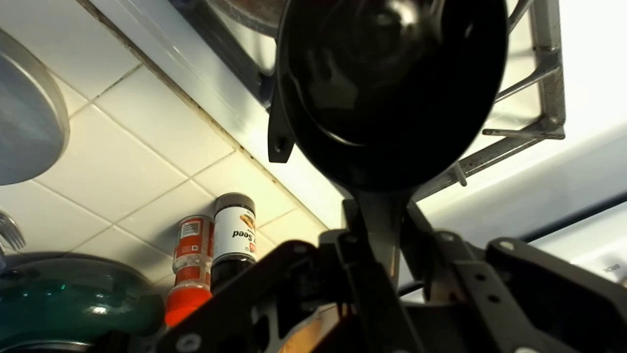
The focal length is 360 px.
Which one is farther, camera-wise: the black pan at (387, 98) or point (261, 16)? Point (261, 16).
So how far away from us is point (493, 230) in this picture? Approx. 562 mm.
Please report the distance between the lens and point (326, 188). Approx. 436 mm.
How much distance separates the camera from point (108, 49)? Approx. 272 mm.
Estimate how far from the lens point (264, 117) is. Approx. 347 mm.
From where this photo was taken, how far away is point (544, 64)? Approx. 349 mm.
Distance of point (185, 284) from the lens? Approx. 349 mm.
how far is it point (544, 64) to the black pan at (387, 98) Approx. 272 mm.
